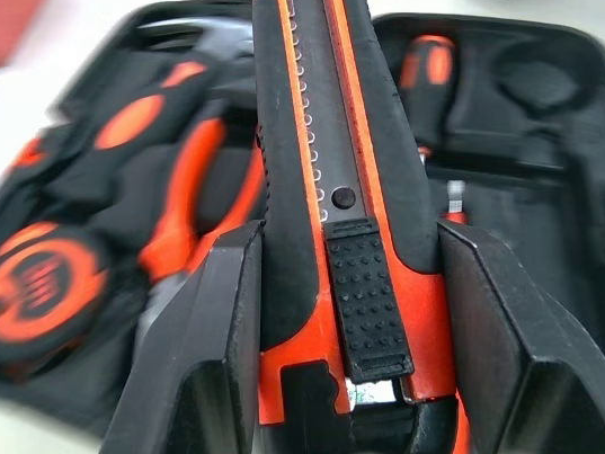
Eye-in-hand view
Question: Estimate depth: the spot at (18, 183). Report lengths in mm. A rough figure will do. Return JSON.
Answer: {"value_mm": 222}

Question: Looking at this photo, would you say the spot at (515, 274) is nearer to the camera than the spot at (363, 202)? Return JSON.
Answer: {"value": true}

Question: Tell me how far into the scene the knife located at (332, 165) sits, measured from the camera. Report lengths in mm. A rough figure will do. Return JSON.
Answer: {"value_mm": 103}

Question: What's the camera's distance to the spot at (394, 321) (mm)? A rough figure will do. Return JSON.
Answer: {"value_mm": 82}

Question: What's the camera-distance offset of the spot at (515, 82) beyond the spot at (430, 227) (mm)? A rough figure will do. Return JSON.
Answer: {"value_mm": 143}

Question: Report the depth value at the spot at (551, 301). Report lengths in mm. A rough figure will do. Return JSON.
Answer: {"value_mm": 65}

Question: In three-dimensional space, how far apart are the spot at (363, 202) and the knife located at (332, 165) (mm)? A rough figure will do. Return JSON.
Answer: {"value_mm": 12}

